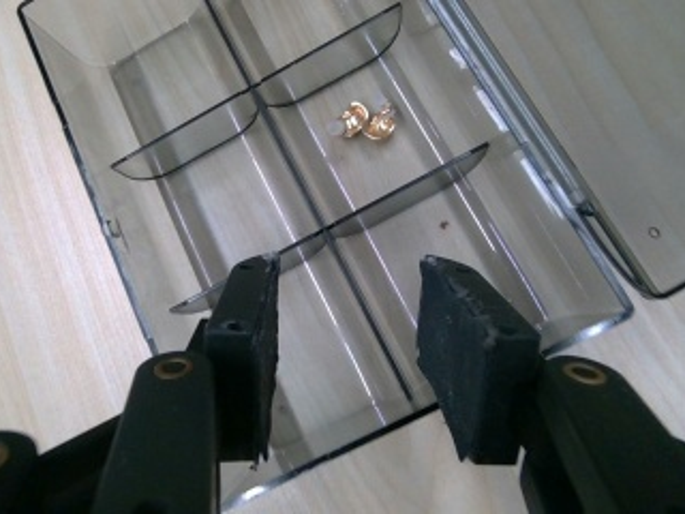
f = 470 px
The box at 172,97 appears at a camera distance of 19 centimeters.
In this image, the depth of the spot at pixel 73,322 is roughly 19 centimeters.
Looking through the camera, the spot at pixel 93,467 is about 6 centimeters away.
Straight-line distance, the spot at pixel 405,452 to the box at 172,97: 17 centimeters.
The distance from the camera to the spot at pixel 281,217 is 18 centimeters.
Of the two, the spot at pixel 544,386 and the spot at pixel 405,452, the one nearest the camera is the spot at pixel 544,386.
Between the spot at pixel 127,217 and the spot at pixel 444,356, the one that comes first in depth is the spot at pixel 444,356.
